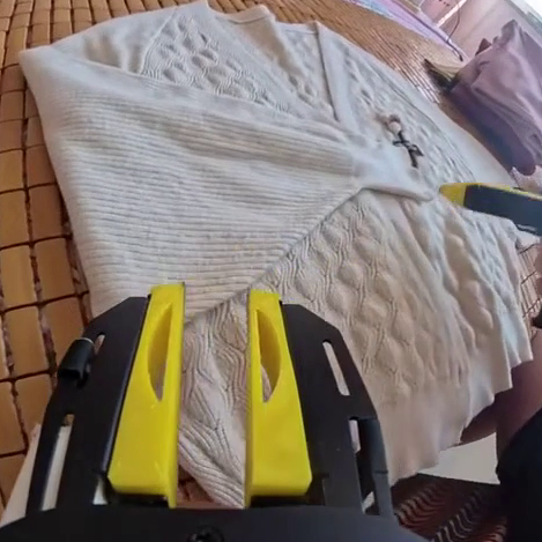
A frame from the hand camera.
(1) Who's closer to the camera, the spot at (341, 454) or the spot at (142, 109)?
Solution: Of the two, the spot at (341, 454) and the spot at (142, 109), the one nearest the camera is the spot at (341, 454).
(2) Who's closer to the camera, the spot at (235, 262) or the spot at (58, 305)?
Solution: Of the two, the spot at (235, 262) and the spot at (58, 305), the one nearest the camera is the spot at (58, 305).
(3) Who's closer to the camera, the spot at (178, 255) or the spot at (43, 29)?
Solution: Of the two, the spot at (178, 255) and the spot at (43, 29), the one nearest the camera is the spot at (178, 255).
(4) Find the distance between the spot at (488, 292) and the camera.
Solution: From where the picture was taken, the spot at (488, 292) is about 324 mm away.
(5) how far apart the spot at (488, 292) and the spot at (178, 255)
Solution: The distance separating the spot at (488, 292) and the spot at (178, 255) is roughly 329 mm.
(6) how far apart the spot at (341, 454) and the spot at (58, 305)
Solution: Straight-line distance, the spot at (341, 454) to the spot at (58, 305): 177 mm.
